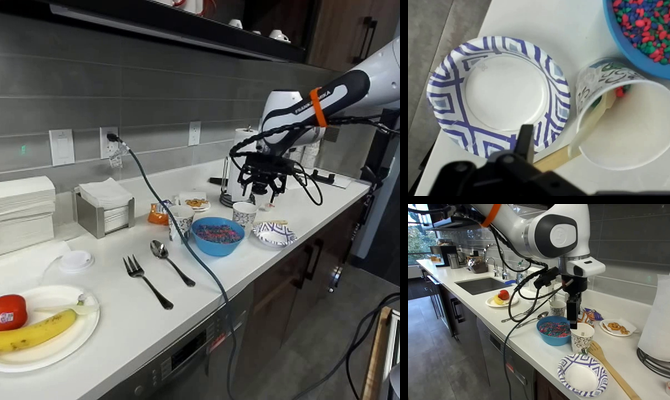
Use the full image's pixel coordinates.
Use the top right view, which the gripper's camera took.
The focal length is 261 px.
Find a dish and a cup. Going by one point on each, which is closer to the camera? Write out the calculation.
Dish: pixel (506, 92), depth ≈ 31.6 cm
Cup: pixel (638, 131), depth ≈ 26.9 cm
Compare the depths: 26.9 < 31.6
Closer to the camera: cup
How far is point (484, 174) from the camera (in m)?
0.113
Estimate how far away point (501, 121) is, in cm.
33.1
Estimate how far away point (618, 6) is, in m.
0.242
